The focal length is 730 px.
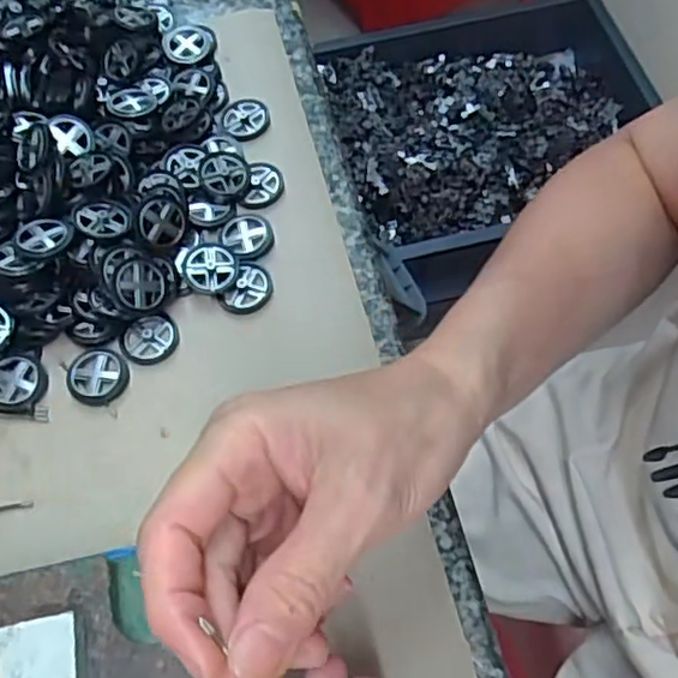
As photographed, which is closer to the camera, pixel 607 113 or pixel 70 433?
pixel 70 433

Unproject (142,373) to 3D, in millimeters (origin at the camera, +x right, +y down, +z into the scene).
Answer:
(-92, 16, 339)

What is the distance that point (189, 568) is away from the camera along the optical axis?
0.620ft

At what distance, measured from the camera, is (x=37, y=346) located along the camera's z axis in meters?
0.343

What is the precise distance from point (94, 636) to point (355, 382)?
0.126 m

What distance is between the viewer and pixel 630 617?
39.0 cm

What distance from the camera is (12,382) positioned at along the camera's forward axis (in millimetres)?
332

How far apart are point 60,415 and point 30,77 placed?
20.1cm

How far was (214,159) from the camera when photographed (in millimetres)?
383

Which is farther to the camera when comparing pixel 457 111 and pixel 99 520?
pixel 457 111

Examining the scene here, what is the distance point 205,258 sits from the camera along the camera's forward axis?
1.172ft

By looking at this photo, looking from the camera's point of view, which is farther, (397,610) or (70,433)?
(70,433)

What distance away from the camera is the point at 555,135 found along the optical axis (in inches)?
42.08

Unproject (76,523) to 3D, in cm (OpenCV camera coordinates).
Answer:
(-11.1, 7.8, 30.4)

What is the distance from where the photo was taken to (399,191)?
0.991m

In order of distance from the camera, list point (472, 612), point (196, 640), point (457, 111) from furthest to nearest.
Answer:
point (457, 111), point (472, 612), point (196, 640)

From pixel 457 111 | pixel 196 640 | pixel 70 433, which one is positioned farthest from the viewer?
pixel 457 111

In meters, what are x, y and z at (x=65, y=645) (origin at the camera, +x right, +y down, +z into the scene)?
(-0.089, 0.099, 0.233)

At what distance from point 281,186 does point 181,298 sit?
0.262 ft

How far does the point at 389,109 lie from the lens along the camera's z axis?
1025 millimetres

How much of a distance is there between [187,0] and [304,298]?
23.9cm

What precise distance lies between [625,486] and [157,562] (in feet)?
1.112

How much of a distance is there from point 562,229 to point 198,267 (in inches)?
6.69
